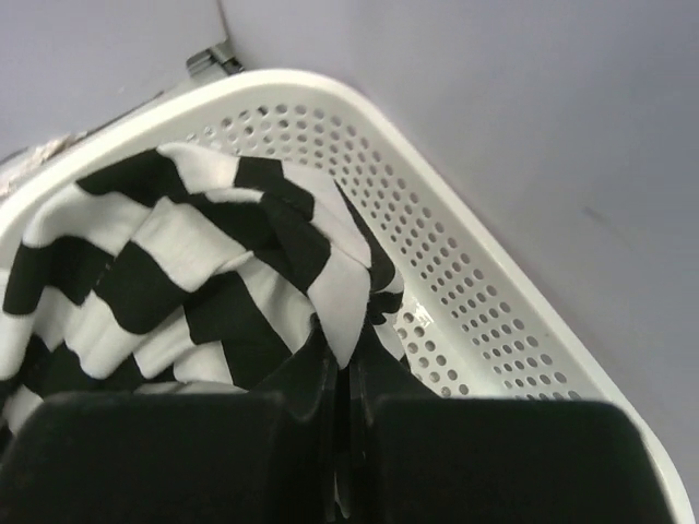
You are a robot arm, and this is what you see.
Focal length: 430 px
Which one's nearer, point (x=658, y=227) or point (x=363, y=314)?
point (x=363, y=314)

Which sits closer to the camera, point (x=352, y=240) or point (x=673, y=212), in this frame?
point (x=352, y=240)

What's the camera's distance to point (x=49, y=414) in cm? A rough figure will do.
~3 centimeters

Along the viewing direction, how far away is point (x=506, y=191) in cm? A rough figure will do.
~21 centimeters

